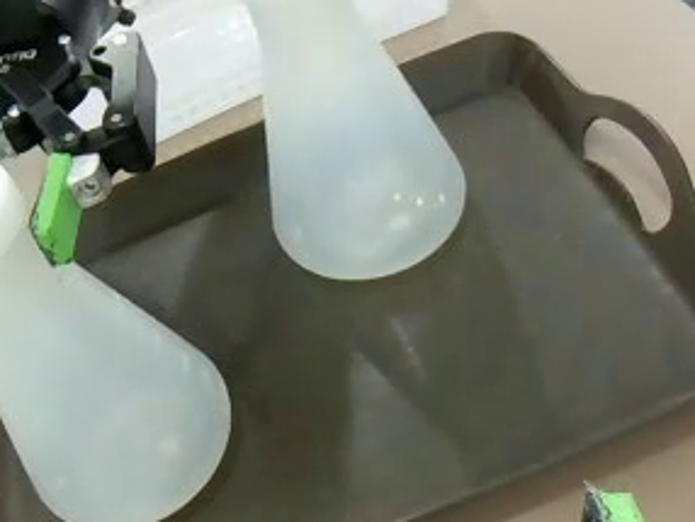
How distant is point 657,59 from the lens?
52.0 centimetres

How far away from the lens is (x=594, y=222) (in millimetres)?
443

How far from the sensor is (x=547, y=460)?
341 mm

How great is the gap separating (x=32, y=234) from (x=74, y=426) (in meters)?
0.085

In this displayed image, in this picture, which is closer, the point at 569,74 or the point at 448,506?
the point at 448,506

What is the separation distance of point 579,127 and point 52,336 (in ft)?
0.983

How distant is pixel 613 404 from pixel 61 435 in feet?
0.775

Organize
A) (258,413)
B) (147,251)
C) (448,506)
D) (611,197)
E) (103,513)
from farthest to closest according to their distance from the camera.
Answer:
(147,251)
(611,197)
(258,413)
(103,513)
(448,506)

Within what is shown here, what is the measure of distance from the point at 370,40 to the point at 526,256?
13.4 cm

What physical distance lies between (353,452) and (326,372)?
0.048m

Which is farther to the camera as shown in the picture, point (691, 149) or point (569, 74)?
point (569, 74)

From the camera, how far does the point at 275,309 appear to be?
1.504ft

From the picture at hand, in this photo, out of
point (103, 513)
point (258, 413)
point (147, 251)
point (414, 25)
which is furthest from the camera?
point (414, 25)

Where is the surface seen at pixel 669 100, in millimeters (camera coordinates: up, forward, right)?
(96, 493, 189)

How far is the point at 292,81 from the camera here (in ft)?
1.250

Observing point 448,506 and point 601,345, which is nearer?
point 448,506

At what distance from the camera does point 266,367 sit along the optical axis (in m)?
0.436

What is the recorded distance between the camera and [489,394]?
39.0 cm

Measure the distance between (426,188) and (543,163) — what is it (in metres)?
0.085

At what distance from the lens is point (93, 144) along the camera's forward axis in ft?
1.091

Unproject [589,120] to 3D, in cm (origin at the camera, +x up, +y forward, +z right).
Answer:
(7.7, 46.3, 13.0)

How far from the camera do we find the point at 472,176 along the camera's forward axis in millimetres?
488

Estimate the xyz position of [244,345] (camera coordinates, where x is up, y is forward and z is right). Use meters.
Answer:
(-0.043, 0.449, -0.053)
